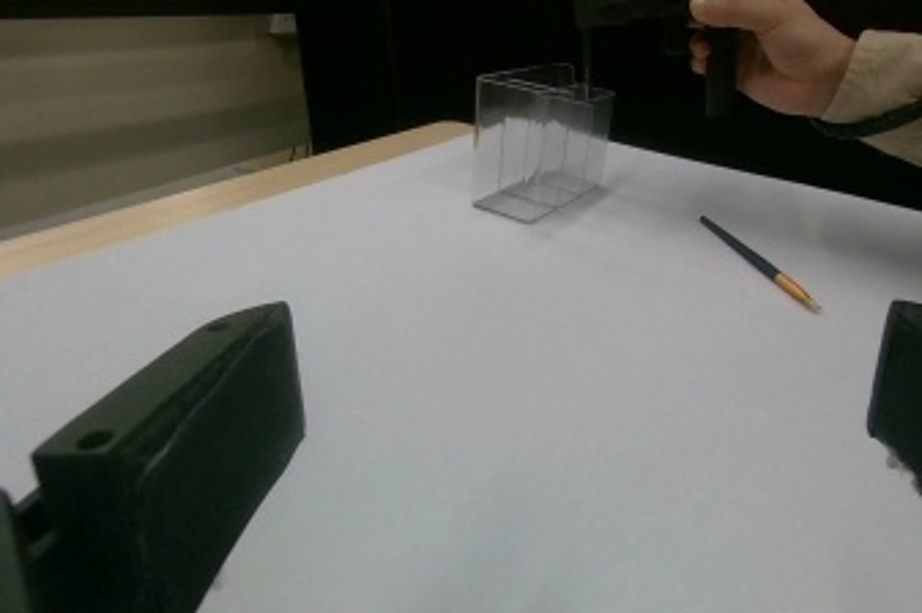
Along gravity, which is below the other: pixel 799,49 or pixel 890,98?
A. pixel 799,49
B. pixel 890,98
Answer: B. pixel 890,98
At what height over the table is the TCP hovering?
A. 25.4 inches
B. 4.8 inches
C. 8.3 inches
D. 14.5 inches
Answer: B. 4.8 inches
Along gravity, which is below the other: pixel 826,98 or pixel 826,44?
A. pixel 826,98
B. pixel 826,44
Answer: A. pixel 826,98
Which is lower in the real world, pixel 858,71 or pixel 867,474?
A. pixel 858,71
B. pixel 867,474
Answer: B. pixel 867,474
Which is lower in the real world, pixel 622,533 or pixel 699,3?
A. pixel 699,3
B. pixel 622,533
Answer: B. pixel 622,533
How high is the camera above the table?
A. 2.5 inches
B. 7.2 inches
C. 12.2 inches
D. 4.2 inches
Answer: B. 7.2 inches
